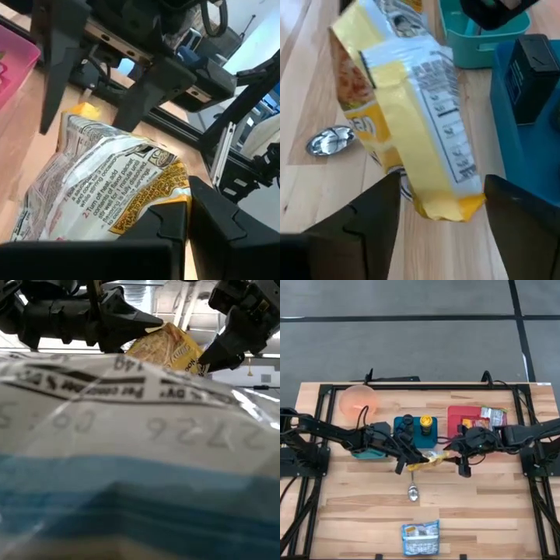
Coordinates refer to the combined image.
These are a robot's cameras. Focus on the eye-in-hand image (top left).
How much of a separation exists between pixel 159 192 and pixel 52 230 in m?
0.042

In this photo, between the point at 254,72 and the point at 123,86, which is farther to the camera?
the point at 123,86

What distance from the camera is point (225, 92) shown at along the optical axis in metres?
0.192

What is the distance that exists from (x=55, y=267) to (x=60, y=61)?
5.37 inches

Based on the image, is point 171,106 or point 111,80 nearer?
point 111,80

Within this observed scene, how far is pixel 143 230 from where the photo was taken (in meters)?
0.062

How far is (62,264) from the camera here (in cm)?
3.6

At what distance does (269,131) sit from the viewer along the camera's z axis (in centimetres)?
186.9

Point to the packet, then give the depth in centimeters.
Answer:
(107,189), 9.5 centimeters

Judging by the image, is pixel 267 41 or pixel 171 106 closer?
pixel 171 106

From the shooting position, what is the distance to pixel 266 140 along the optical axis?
6.004 feet

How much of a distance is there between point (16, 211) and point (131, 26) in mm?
211

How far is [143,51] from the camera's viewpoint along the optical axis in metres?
0.187

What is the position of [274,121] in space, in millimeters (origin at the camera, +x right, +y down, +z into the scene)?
(1041, -143, 1916)

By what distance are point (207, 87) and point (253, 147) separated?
1.893 meters

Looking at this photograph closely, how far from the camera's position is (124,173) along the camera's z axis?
9.7 cm

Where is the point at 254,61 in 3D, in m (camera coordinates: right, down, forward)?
(1.754, -1.204, 3.830)

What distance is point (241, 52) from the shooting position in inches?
153.77
